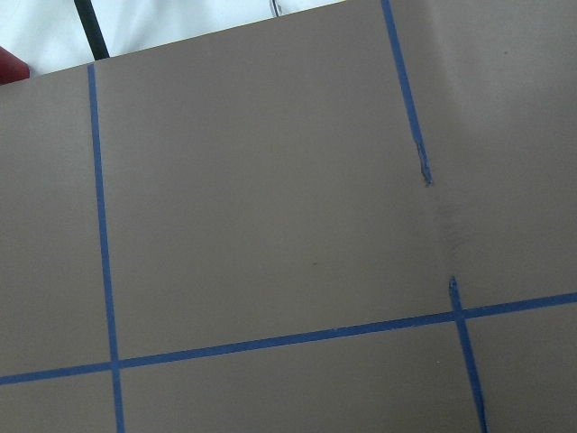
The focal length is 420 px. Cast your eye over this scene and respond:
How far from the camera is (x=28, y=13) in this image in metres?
0.722

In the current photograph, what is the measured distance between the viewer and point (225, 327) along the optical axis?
0.489 meters

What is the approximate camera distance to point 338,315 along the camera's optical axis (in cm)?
47.1

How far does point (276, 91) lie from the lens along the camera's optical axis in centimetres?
52.3

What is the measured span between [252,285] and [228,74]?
0.269 meters

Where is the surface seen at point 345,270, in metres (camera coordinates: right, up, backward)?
(0.065, -0.058, -0.477)

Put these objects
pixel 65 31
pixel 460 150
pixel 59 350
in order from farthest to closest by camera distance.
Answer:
pixel 65 31
pixel 59 350
pixel 460 150

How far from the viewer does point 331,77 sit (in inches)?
20.26

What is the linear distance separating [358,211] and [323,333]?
144mm

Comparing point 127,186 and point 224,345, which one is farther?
point 127,186

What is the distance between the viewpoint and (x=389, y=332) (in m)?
0.459

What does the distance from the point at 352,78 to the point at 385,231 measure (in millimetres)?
191

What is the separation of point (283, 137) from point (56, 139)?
1.020 ft

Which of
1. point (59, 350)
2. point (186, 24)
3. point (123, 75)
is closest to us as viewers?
point (59, 350)

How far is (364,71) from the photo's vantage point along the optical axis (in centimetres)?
50.9

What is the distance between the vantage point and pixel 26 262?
543mm

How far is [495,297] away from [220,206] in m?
0.326

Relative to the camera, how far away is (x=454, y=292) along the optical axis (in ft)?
1.491

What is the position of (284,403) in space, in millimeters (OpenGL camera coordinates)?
(-5, -205, -466)

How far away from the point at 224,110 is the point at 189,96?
0.051 m

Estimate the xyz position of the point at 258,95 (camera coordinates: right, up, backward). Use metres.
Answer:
(-0.038, 0.155, -0.526)

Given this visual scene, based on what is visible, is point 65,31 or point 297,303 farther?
point 65,31

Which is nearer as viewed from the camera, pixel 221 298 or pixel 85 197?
pixel 221 298
